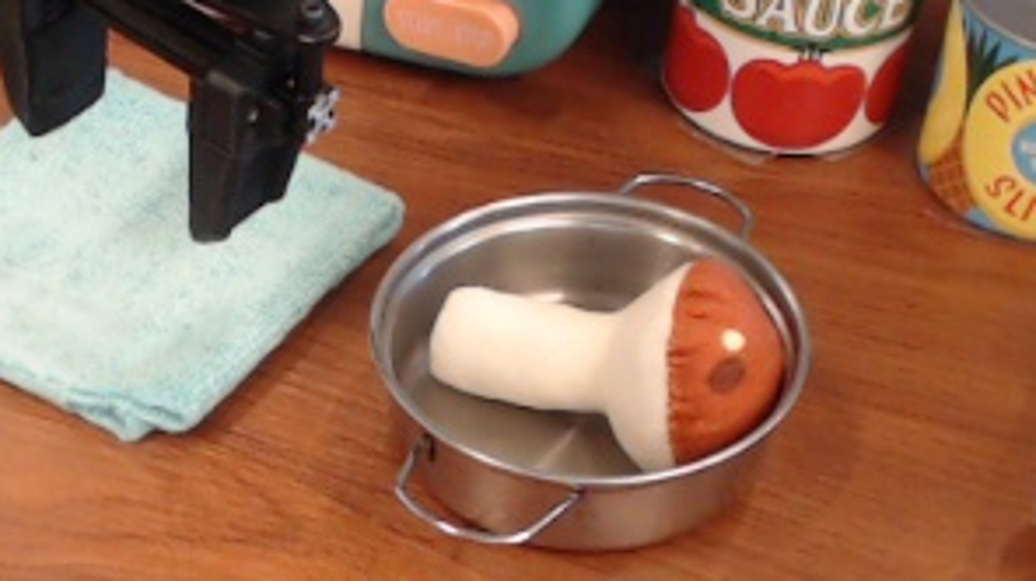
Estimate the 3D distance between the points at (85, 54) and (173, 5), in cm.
4.7
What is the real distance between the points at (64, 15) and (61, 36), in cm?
0.5
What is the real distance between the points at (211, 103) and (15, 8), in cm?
6.0
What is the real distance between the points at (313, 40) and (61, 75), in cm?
9.3
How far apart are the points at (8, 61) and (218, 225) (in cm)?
6.6
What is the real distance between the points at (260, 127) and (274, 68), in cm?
1.4
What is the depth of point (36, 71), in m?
0.50
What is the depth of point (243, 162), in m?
0.47
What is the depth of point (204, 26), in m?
0.47
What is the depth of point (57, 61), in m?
0.51
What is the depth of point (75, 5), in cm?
48.5
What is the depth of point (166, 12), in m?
0.47
